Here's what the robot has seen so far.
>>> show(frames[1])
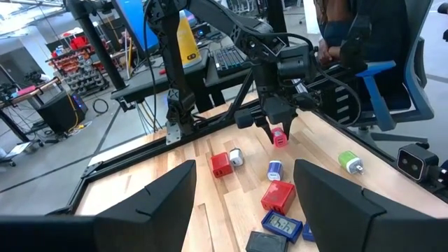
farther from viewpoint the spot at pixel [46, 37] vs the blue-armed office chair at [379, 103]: the spot at pixel [46, 37]
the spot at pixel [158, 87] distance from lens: 0.97 m
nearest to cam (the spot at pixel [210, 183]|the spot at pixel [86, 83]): the spot at pixel [210, 183]
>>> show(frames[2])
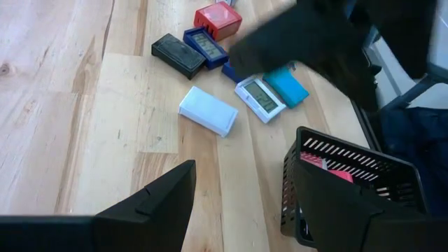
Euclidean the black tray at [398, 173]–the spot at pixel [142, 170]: 0.29 m
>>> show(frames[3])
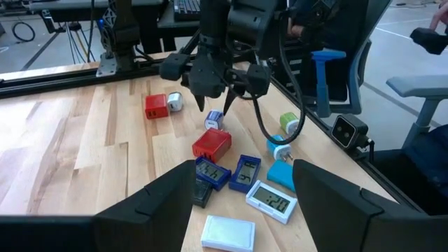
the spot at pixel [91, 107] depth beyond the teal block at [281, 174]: 0.19 m
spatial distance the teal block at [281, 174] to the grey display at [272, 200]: 0.05 m
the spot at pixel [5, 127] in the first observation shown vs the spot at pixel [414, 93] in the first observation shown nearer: the spot at pixel [414, 93] in the first observation shown
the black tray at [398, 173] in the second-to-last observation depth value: 0.26 m
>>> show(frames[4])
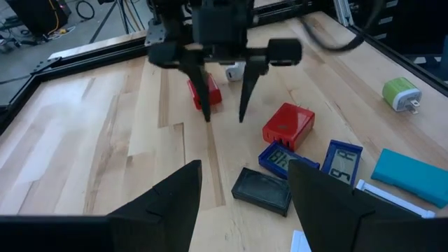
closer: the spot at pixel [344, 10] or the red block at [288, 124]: the red block at [288, 124]
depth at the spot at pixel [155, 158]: 0.32 m
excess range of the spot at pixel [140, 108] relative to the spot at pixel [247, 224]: 0.18 m
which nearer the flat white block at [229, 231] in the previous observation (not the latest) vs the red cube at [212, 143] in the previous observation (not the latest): the flat white block
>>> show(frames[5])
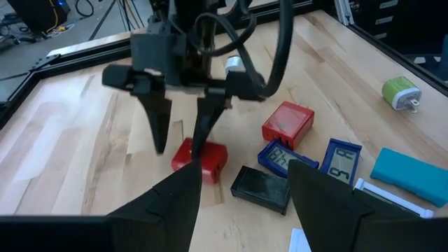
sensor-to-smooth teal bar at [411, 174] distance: 0.22 m
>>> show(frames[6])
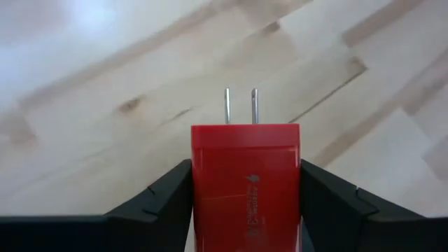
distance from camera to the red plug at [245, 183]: 0.09 m
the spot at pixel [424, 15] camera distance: 0.24 m
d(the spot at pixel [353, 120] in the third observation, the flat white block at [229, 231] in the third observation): 0.27 m
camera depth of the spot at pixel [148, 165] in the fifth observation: 0.31 m
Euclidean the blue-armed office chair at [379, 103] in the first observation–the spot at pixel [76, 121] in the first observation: 4.84 m
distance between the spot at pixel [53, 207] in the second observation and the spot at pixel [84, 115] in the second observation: 0.09 m
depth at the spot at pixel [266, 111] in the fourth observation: 0.35 m
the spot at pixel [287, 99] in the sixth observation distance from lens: 0.19 m
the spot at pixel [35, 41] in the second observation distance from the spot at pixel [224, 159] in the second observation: 0.25 m
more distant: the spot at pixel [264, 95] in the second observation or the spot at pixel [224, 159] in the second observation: the spot at pixel [264, 95] in the second observation
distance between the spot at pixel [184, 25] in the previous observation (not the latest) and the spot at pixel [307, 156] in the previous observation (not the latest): 0.20 m
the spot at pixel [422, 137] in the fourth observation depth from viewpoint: 0.27 m
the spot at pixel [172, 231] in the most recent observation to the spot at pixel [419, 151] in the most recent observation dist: 0.22 m
